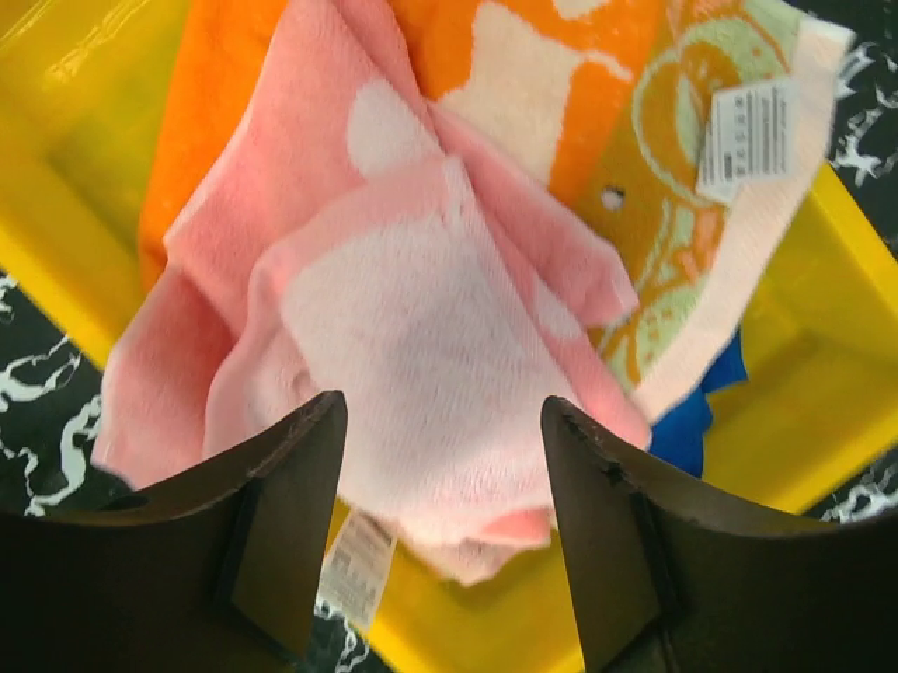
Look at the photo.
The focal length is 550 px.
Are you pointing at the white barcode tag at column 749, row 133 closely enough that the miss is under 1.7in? no
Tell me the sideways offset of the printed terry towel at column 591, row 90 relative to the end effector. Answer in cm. right 4.7cm
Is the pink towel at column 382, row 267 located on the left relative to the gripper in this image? yes
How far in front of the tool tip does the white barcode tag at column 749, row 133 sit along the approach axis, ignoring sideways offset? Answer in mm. 85mm
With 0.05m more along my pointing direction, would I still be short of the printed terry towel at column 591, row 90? yes
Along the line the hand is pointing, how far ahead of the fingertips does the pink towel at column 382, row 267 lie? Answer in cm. 5.6cm
